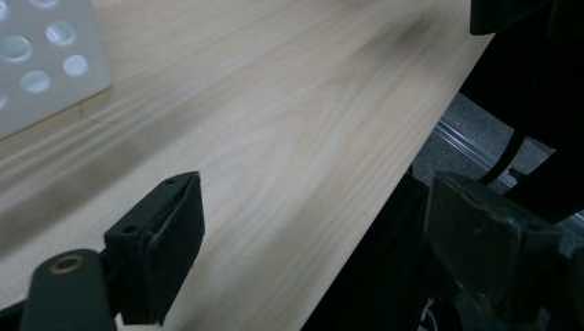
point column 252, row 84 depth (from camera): 0.169 m
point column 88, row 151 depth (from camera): 0.124 m
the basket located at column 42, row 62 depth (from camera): 0.107 m
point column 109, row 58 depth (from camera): 0.151 m
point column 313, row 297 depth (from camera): 0.118 m
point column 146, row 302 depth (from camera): 0.061 m
